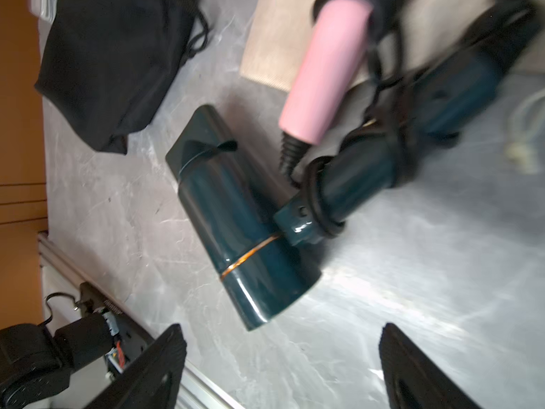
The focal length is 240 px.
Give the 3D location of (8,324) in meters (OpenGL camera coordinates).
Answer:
(-0.577, -0.245, -0.549)

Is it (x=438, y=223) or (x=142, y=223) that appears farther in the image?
(x=142, y=223)

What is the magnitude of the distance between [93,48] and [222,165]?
0.251 meters

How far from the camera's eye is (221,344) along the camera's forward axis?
0.272 meters

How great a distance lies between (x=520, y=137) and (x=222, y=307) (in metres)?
0.275

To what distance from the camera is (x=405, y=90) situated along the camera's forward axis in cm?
11.8

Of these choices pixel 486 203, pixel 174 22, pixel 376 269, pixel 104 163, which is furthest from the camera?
pixel 104 163

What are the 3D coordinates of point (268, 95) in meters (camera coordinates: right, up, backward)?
(-0.003, 0.088, -0.203)

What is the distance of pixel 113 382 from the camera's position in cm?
7.4

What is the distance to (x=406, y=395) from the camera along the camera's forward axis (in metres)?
0.080

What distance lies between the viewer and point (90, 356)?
34.8 centimetres

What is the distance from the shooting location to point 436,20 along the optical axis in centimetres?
12.6

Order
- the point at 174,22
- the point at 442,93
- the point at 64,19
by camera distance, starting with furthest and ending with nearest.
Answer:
the point at 64,19 > the point at 174,22 > the point at 442,93

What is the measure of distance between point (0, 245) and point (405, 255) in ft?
2.388

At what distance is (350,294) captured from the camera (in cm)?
18.7

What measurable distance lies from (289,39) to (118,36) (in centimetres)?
19.4

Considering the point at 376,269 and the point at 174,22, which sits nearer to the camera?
the point at 376,269

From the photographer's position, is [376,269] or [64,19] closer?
[376,269]

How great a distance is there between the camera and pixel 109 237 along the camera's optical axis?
38.0 cm

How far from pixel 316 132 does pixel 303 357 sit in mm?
185

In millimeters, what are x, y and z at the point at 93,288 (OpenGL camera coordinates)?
(-306, -134, -421)

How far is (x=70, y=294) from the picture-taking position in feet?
1.567
